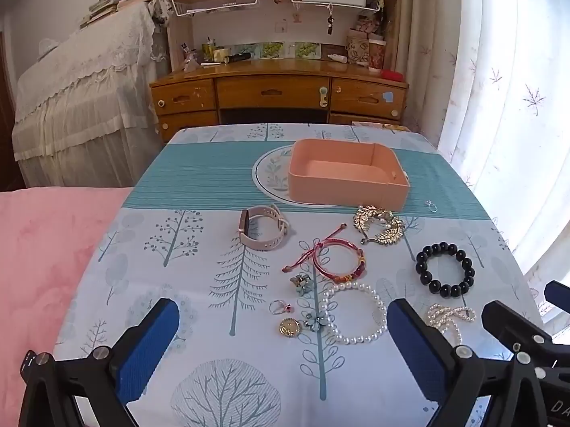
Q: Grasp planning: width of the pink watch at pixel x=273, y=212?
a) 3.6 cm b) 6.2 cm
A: b
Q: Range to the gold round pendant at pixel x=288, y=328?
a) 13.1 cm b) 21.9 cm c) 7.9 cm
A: b
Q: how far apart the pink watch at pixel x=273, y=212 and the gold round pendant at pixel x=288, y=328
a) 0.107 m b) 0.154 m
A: b
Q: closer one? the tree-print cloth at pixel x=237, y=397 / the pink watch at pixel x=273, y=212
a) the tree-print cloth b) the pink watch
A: a
